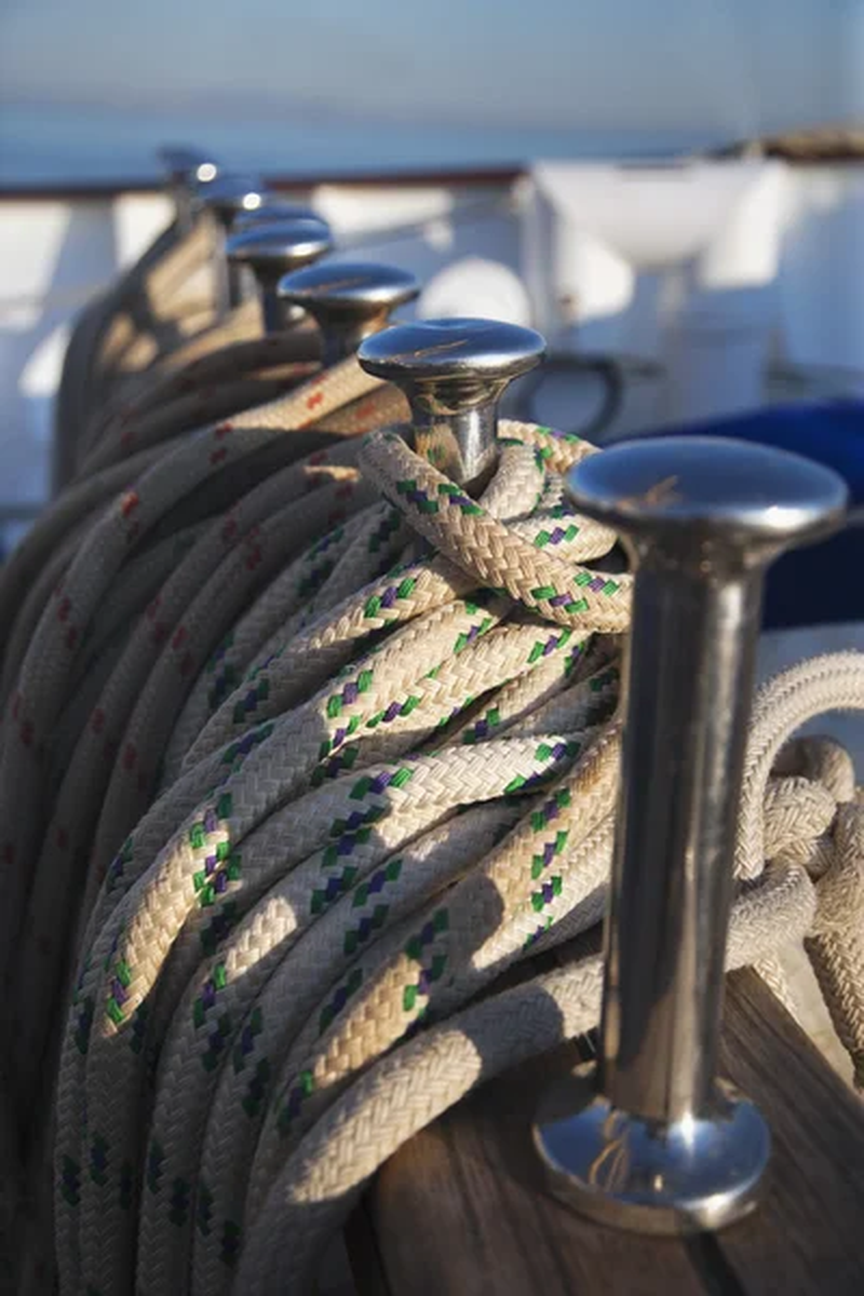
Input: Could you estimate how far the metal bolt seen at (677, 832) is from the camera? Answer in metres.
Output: about 0.510 m
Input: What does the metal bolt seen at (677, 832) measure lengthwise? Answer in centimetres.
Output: about 17.0 cm
